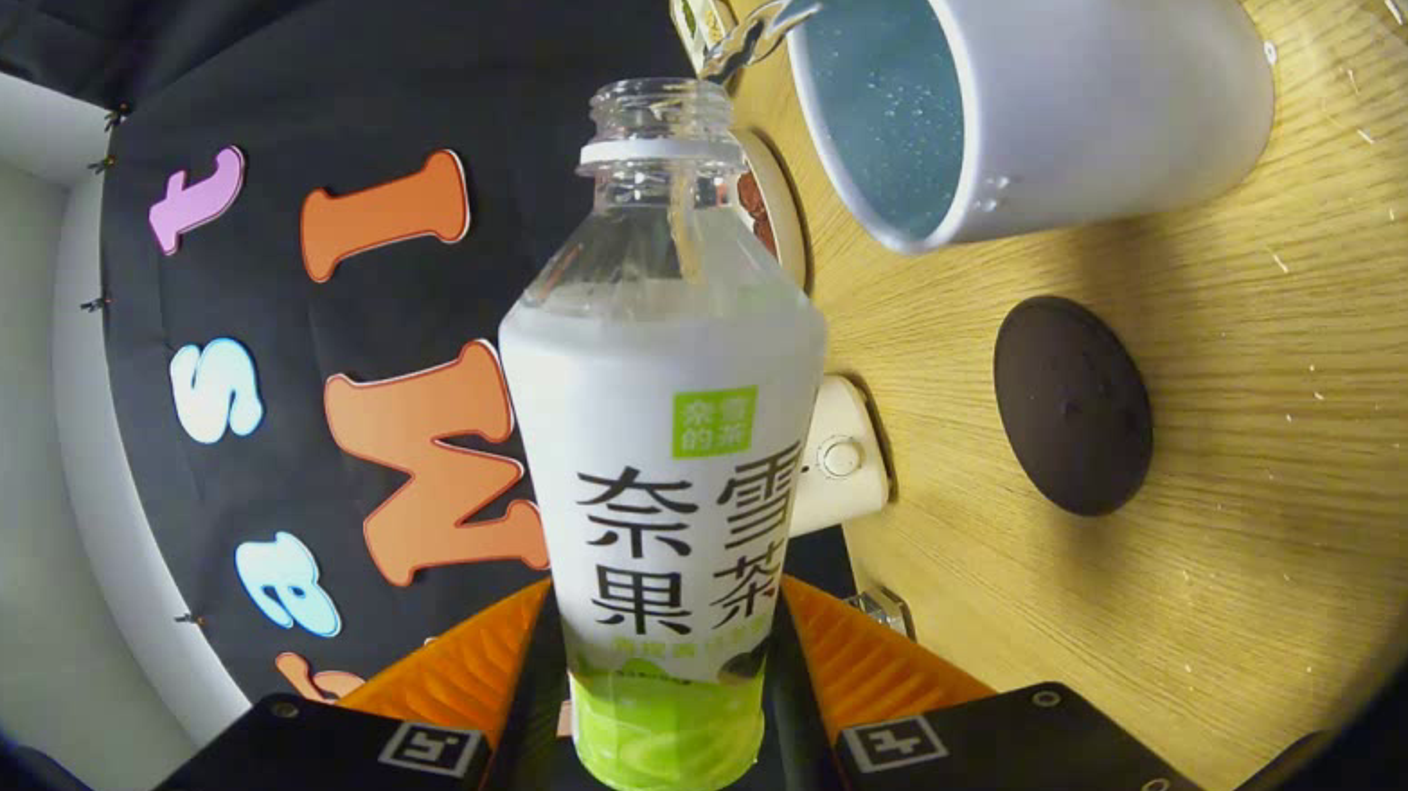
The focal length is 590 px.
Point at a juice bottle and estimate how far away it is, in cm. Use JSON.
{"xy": [662, 457], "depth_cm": 8.6}
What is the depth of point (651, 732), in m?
0.107
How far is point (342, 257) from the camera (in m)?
0.703
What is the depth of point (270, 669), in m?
0.682
